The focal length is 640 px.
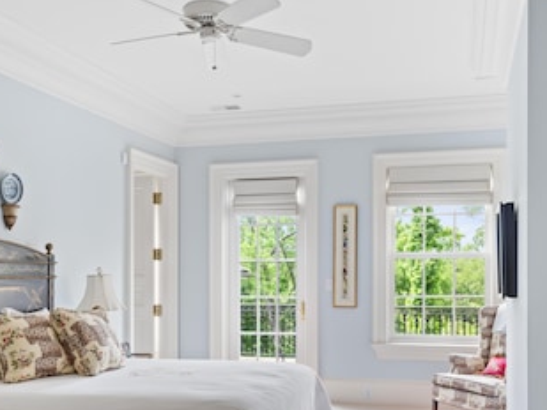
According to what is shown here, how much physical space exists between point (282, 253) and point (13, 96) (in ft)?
10.1

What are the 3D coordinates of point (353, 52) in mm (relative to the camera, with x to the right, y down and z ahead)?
(568, -1072, 4692)

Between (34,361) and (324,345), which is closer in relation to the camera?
(34,361)

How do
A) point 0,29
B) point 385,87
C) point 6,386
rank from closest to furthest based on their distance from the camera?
point 6,386 < point 0,29 < point 385,87

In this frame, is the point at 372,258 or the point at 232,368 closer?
the point at 232,368

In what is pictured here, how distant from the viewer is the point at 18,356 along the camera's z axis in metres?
3.41

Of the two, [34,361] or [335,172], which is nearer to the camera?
[34,361]

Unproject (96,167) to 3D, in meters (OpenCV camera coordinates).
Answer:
(-1.45, -0.30, 5.36)

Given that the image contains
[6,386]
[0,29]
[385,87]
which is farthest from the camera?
[385,87]

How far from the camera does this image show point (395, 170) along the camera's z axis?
6201 millimetres

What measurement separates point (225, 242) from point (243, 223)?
0.96 feet

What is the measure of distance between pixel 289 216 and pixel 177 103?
1.57 meters

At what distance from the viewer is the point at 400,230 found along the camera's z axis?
6258 mm

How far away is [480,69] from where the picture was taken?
15.9ft

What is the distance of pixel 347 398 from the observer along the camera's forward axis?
19.9 ft

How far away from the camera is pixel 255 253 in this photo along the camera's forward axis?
264 inches

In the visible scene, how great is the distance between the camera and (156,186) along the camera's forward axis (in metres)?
6.73

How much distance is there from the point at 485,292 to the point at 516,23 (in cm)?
304

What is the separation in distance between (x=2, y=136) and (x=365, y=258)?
3.39 meters

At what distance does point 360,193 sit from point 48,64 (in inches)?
119

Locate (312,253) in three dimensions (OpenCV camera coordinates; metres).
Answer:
(0.39, 0.49, 6.34)

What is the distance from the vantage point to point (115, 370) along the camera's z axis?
3.77 meters

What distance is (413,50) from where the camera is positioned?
15.2 feet
